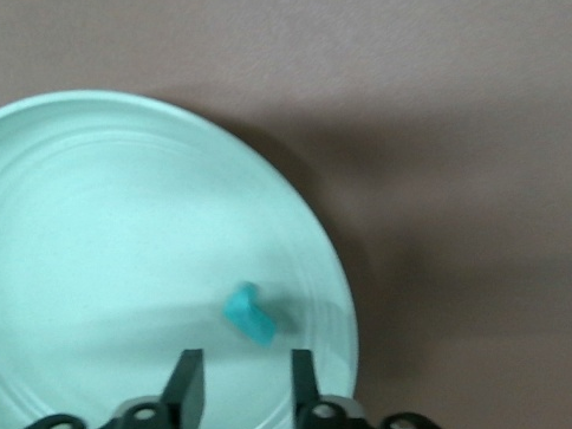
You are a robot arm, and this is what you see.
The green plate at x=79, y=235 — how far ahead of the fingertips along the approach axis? 0.037 metres
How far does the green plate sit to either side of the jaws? left: 0.074 metres
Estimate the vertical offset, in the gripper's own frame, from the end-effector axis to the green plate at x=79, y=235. up: 0.045 metres
